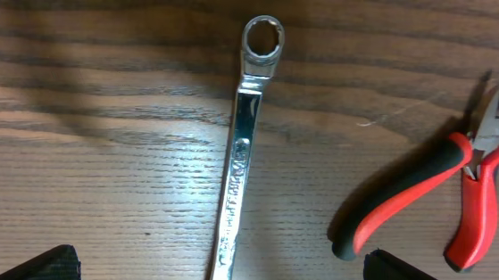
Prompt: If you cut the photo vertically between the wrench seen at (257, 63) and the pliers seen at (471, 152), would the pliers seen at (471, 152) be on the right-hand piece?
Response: Yes

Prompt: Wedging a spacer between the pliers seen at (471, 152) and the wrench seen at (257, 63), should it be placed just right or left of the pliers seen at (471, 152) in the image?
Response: Left

